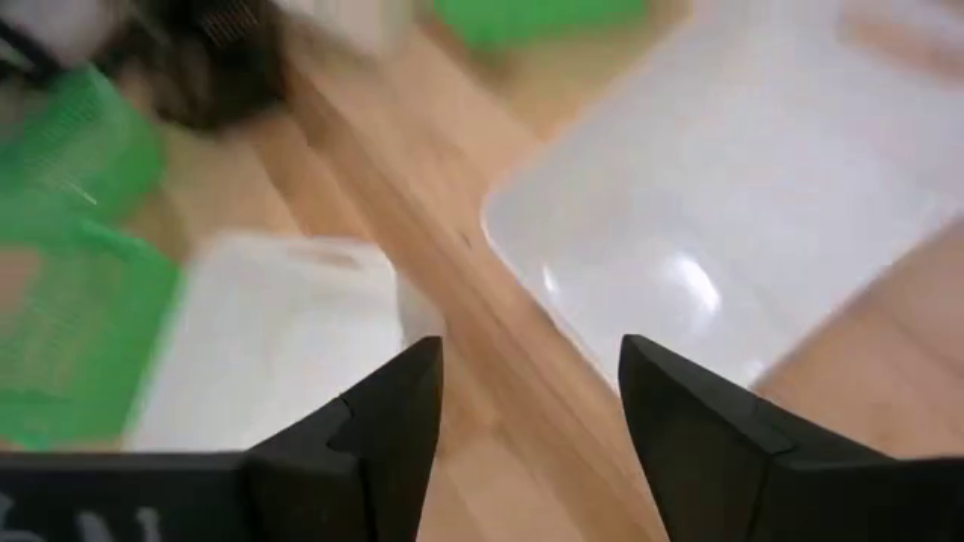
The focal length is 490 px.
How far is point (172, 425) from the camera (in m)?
0.272
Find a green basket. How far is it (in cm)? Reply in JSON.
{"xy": [62, 152], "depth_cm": 49.0}
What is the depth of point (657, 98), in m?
0.313
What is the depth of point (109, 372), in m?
0.378
